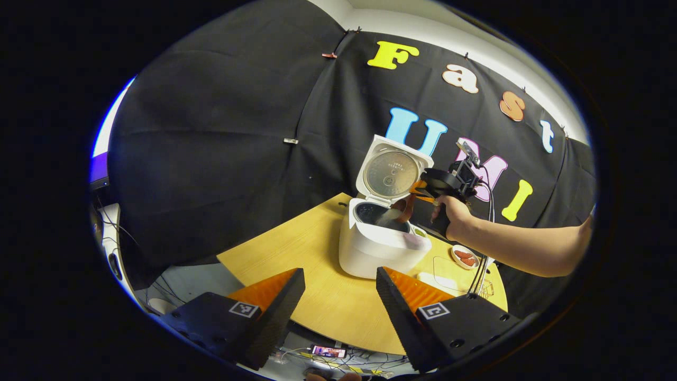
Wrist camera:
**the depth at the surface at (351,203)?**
The surface at (351,203) sits about 0.569 meters away.

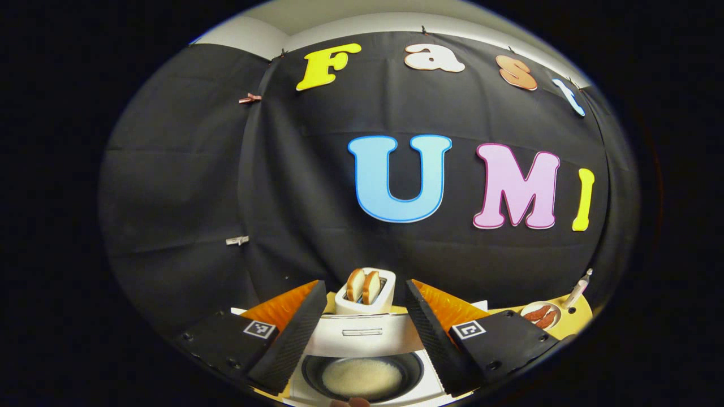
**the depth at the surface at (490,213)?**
The surface at (490,213) sits about 0.462 meters away.

